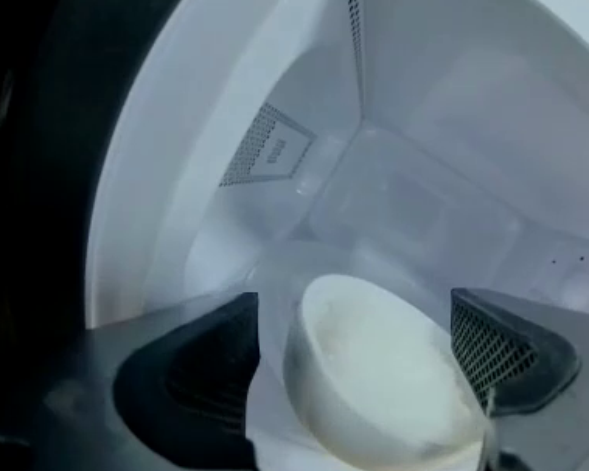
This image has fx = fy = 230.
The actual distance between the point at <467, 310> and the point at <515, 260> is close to 28.2 centimetres.
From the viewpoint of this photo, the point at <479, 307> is 5.8 centimetres away.
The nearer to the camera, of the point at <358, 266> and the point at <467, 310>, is the point at <467, 310>.
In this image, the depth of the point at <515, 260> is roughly 23.0 centimetres.
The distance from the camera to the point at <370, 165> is 27.0 centimetres.
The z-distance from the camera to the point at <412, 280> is 29.6 centimetres.
